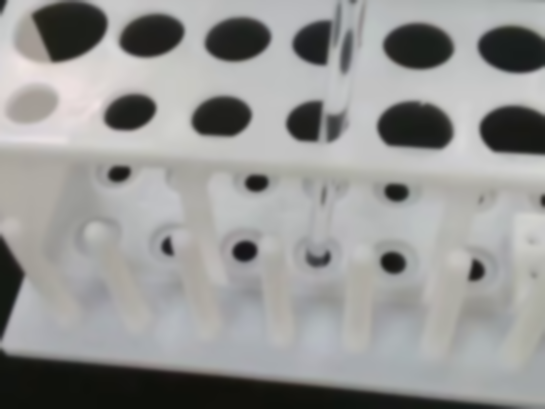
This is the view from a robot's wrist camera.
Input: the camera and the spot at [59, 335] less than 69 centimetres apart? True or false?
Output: true
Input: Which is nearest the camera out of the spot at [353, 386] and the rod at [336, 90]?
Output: the rod at [336, 90]
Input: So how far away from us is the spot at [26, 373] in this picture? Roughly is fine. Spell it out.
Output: twenty-eight centimetres
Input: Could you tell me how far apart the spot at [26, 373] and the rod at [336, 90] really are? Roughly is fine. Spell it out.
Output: sixteen centimetres
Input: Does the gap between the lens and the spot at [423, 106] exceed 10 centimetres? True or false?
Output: true
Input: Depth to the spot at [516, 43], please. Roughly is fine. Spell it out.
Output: twenty-four centimetres
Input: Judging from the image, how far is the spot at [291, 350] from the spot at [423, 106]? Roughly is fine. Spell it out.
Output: ten centimetres
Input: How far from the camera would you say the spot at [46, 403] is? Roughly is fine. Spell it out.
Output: twenty-seven centimetres
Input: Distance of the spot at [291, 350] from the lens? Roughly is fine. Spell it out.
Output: twenty-seven centimetres
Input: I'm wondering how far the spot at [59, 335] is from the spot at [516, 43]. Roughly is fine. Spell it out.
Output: nineteen centimetres
